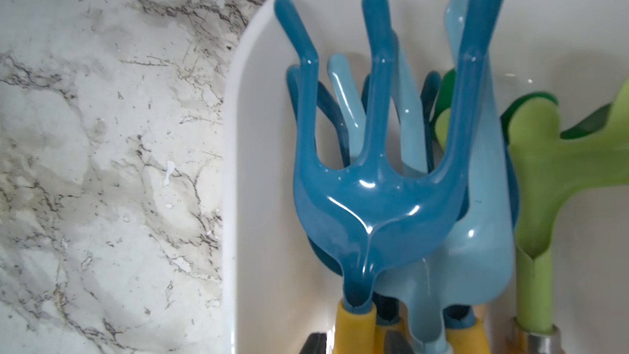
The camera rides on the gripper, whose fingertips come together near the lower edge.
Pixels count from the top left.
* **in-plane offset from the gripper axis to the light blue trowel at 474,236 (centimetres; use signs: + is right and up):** (+4.7, +3.6)
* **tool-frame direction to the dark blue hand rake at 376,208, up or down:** up
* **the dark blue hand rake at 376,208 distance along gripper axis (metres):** 0.018
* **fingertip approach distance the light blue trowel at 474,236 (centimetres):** 1.8
